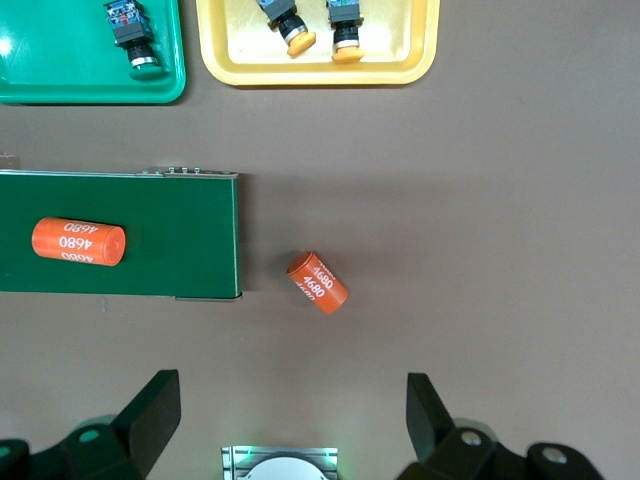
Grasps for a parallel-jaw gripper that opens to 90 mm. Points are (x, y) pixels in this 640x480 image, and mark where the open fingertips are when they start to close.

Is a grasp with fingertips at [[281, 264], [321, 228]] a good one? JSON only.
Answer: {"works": false, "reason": "slips"}

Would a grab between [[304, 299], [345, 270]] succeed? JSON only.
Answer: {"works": true}

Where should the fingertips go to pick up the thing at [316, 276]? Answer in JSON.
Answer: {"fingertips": [[300, 293], [338, 263]]}

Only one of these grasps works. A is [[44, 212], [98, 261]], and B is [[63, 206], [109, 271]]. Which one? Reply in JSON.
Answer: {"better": "B", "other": "slips"}

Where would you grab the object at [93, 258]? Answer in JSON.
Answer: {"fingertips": [[80, 212], [82, 264]]}

